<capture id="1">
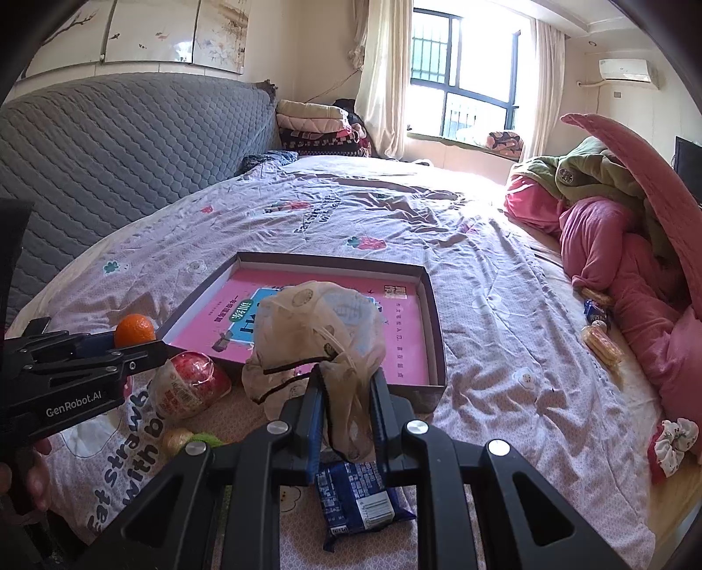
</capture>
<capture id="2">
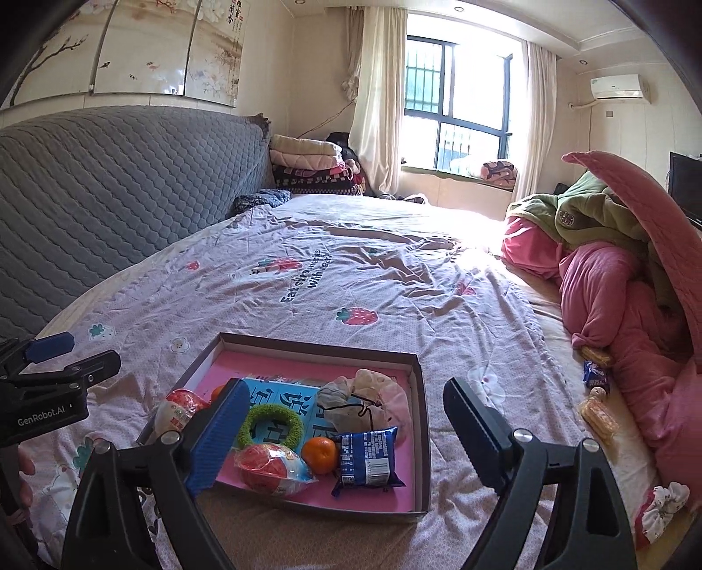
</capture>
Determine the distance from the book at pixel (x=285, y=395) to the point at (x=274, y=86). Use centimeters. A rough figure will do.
about 268 centimetres
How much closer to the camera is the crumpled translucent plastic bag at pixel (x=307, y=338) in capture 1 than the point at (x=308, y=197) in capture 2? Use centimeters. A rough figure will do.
148 centimetres
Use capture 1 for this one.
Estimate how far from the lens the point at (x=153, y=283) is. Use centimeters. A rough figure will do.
about 36 centimetres
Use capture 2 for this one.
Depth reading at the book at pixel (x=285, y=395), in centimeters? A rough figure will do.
about 33 centimetres
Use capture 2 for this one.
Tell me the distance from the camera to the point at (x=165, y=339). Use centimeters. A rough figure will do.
about 39 centimetres
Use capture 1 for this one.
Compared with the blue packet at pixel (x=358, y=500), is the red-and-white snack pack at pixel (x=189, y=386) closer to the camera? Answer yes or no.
no
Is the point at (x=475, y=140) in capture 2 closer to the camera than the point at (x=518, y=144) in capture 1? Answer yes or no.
no
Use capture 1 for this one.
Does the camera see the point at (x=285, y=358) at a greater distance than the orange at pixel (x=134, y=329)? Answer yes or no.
no
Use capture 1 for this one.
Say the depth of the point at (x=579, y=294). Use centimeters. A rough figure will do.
about 43 centimetres
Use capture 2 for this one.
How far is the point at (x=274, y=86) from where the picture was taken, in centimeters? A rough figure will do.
about 180 centimetres
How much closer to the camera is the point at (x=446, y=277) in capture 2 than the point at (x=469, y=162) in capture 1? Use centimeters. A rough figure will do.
175 centimetres
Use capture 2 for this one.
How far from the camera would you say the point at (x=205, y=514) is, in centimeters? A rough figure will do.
about 17 centimetres
